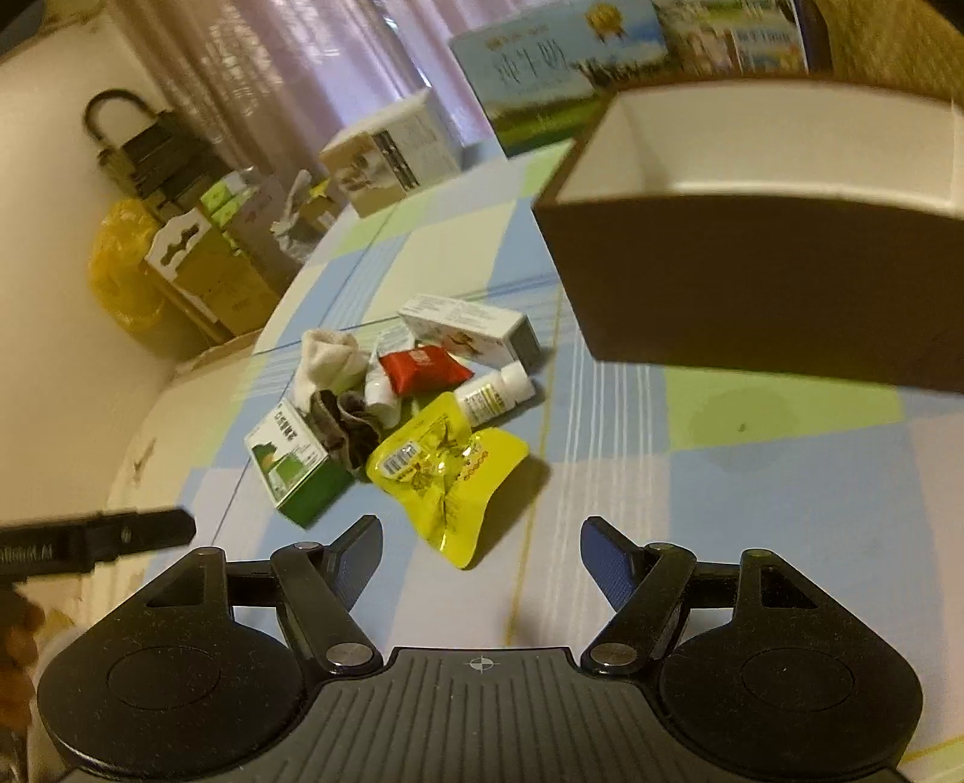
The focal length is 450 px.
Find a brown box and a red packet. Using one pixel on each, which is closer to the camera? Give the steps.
Brown box: pixel (741, 224), depth ≈ 16.0 cm
Red packet: pixel (420, 371), depth ≈ 31.3 cm
Comparison: 16.0 < 31.3
Closer: brown box
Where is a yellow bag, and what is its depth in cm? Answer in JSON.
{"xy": [122, 286], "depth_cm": 112.2}
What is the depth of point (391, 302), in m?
0.450
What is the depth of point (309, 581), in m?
0.078
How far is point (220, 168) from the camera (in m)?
1.539
